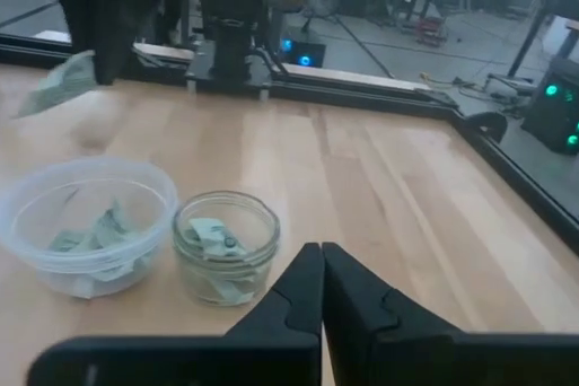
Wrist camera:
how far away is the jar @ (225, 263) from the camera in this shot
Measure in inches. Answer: approximately 9.0 in
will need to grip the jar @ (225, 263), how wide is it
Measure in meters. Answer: approximately 0.063 m
